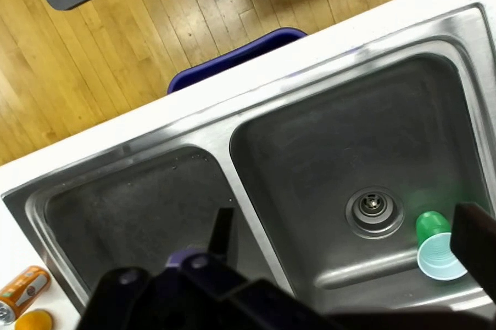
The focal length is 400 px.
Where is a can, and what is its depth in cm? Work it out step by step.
Location: (7, 305)
Opposite edges: (7, 284), (29, 306)
Size in the image = √((29 − 7)² + (306 − 284)²) = 31 px
Physical size ≈ 5.6 cm
Depth = focal length × physical size ÷ size in the image = 400 × 5.6 ÷ 31 = 72.3 cm
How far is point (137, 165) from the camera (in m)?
0.679
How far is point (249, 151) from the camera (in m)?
0.734
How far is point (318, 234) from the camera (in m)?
0.806
